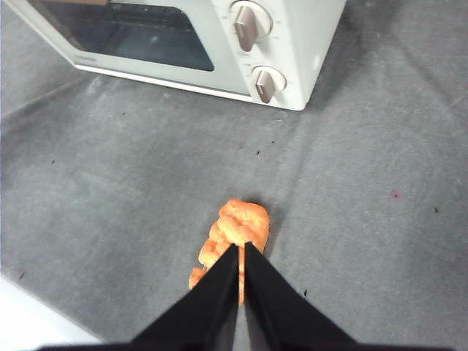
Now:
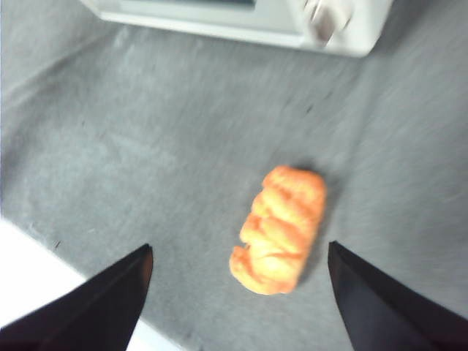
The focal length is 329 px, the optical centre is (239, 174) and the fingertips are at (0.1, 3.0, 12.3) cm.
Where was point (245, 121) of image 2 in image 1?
[204, 162]
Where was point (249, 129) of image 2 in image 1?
[208, 169]
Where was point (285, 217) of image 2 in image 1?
[236, 241]
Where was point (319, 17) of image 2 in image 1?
[263, 82]
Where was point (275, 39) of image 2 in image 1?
[229, 96]
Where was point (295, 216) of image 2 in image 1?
[244, 239]
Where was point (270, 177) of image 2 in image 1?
[224, 208]
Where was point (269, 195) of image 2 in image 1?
[223, 223]
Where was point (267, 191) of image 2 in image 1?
[222, 220]
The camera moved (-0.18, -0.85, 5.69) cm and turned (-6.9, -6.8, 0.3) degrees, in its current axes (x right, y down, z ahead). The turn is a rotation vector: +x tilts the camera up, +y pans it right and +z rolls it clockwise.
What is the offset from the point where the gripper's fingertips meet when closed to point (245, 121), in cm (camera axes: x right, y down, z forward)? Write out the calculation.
Same point in image 1: (204, 162)
Lens distortion: small
Corrected for the turn = (204, 162) rotated by (6.9, 6.8, -0.3) degrees = (243, 122)
Shift in x = 243 − 245 = -2 px, too small to triangulate
Depth ≈ 34.7 cm
Right of the camera = (x − centre x) × depth / focal length = (245 − 239) × 34.7 / 329 = 0.6 cm
Down from the camera = (y − centre y) × depth / focal length = (121 − 174) × 34.7 / 329 = -5.6 cm
Offset = (right, down, depth) − fingertips = (0.6, -5.6, 34.7) − (0.1, 3.0, 12.3) = (0.5, -8.6, 22.4) cm
Between the fingers? no
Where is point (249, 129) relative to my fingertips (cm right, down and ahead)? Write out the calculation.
Same point in image 1: (208, 169)
Lens distortion: small
Corrected for the turn = (208, 169) rotated by (6.9, 6.8, -0.3) degrees = (247, 129)
Shift in x = 247 − 249 = -2 px, too small to triangulate
Depth ≈ 34.3 cm
Right of the camera = (x − centre x) × depth / focal length = (249 − 239) × 34.3 / 329 = 1.0 cm
Down from the camera = (y − centre y) × depth / focal length = (129 − 174) × 34.3 / 329 = -4.7 cm
Offset = (right, down, depth) − fingertips = (1.0, -4.7, 34.3) − (0.1, 3.0, 12.3) = (0.9, -7.7, 22.0) cm
Between the fingers? no
